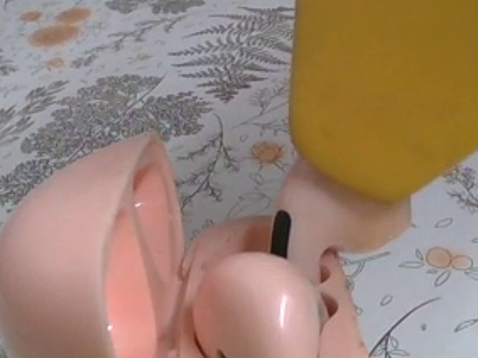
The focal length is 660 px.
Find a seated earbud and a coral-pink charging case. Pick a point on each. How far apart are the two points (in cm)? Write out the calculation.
Seated earbud: pixel (254, 304), depth ≈ 6.3 cm
Coral-pink charging case: pixel (93, 271), depth ≈ 5.9 cm
Gap in the image plane ≈ 1.5 cm
Depth gap = 6.3 − 5.9 = 0.4 cm
Straight-line distance = √(gap in the image plane² + depth gap²) = √(1.5² + 0.4²) = 1.6 cm
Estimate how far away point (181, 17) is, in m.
0.54
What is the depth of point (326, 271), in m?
0.08
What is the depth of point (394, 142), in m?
0.07
